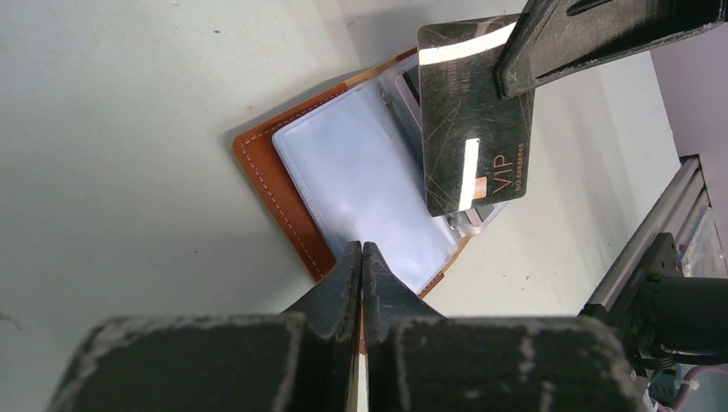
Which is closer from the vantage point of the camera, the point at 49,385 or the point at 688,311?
the point at 49,385

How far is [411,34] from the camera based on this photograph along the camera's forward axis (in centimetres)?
20.0

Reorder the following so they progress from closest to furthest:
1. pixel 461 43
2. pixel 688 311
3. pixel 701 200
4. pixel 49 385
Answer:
pixel 49 385 → pixel 461 43 → pixel 688 311 → pixel 701 200

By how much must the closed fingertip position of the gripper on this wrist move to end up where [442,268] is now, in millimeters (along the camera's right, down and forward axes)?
(40, 13, 37)

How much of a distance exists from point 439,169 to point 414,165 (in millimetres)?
13

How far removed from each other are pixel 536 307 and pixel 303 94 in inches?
7.78

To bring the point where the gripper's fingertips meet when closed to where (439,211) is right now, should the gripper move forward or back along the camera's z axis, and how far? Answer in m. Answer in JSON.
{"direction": "forward", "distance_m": 0.029}

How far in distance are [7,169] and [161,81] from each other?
0.050 m

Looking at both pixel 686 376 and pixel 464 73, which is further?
pixel 686 376

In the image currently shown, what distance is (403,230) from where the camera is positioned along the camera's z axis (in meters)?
0.170

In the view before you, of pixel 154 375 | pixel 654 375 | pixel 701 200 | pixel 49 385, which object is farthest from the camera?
pixel 701 200

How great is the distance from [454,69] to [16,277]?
0.163 meters

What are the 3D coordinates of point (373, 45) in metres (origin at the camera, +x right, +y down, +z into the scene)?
(0.004, -0.081, 0.183)

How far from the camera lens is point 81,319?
0.344 feet

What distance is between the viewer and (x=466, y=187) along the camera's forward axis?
6.98 inches

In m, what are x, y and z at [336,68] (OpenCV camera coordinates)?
(-0.014, -0.064, 0.168)

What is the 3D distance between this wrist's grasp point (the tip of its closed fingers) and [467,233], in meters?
0.071

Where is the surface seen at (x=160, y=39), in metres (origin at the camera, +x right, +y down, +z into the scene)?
(-0.071, -0.058, 0.126)

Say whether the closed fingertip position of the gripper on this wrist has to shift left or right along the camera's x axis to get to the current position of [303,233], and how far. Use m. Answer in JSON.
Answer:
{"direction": "left", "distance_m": 0.022}

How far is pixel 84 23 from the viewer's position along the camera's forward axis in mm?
114

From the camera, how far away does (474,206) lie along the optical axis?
0.600 feet

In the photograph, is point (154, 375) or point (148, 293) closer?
point (154, 375)

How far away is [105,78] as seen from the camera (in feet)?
0.377

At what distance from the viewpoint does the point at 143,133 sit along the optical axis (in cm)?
12.0

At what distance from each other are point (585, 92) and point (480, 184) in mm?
220

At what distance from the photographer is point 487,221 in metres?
0.195
